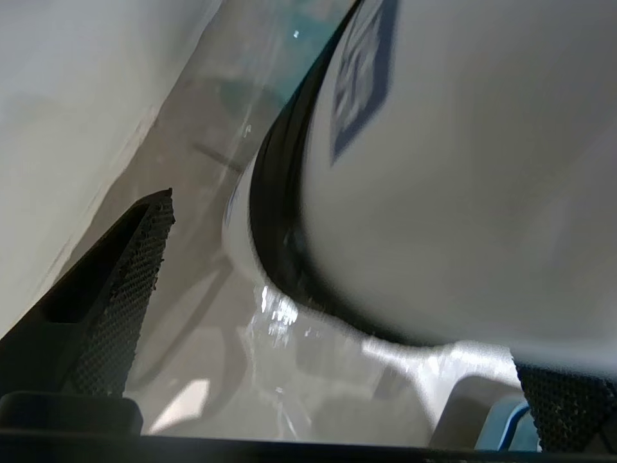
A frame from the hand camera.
The z-distance from the camera to pixel (311, 399) is 25.7 cm.
The distance separating pixel (233, 76) and pixel (272, 371) is roughly 18.3 cm.
Looking through the camera, pixel (187, 115) is about 24.7 cm away.
Measured from the camera, the closer of pixel (125, 228) and pixel (227, 69) is pixel (125, 228).
